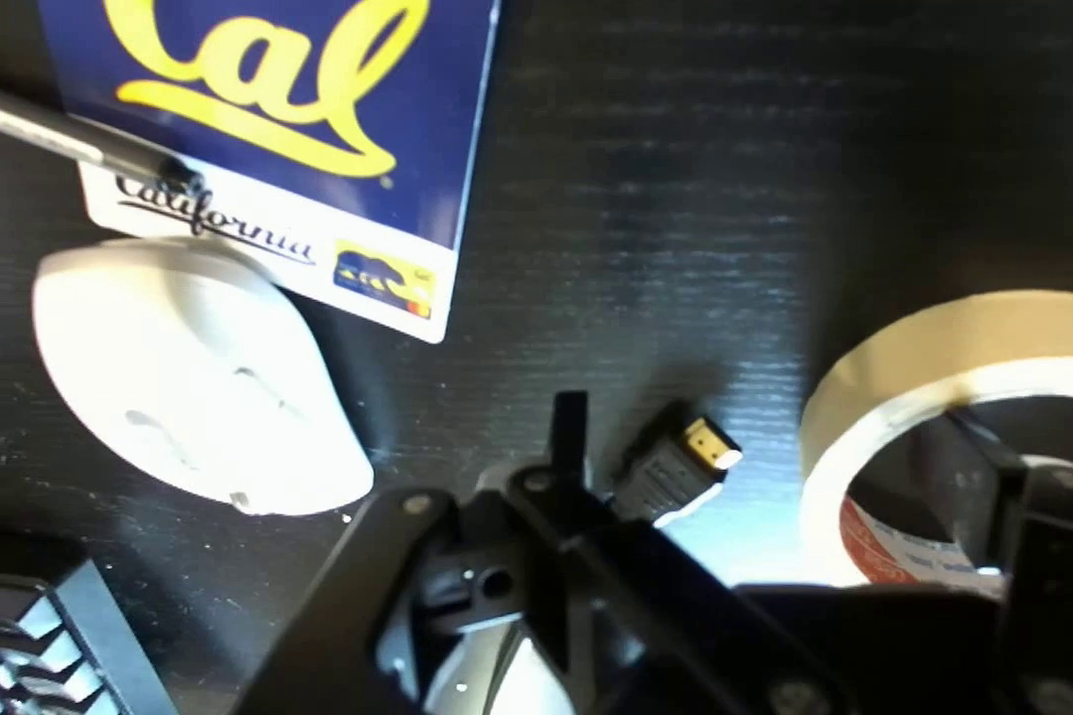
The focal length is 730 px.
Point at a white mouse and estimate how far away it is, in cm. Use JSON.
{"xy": [183, 368], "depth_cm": 17.5}
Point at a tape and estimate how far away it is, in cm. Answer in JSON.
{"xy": [1026, 333], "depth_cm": 15.2}
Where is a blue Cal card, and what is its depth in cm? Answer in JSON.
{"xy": [282, 140], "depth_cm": 16.3}
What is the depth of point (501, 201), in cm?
16.6
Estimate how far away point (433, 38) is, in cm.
14.4
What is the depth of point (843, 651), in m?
0.085
